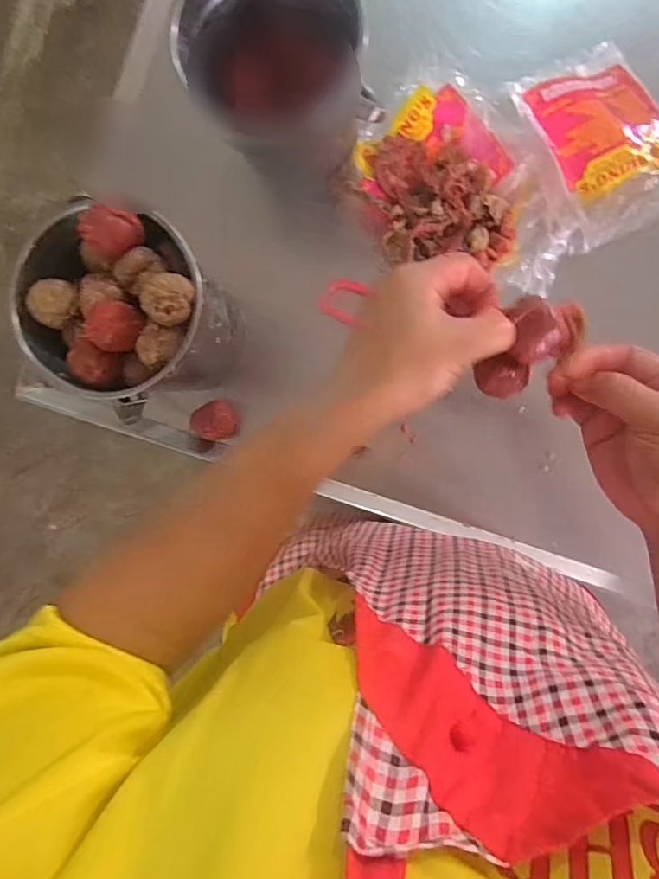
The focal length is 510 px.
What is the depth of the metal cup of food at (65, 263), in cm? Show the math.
Edge pixels: (10, 314), (238, 314)
Physical size ≈ 17.9 cm
Size in pixels = 238 − 10 = 228 px
Depth = focal length × physical size ÷ size in pixels = 510 × 17.9 ÷ 228 = 40.0 cm
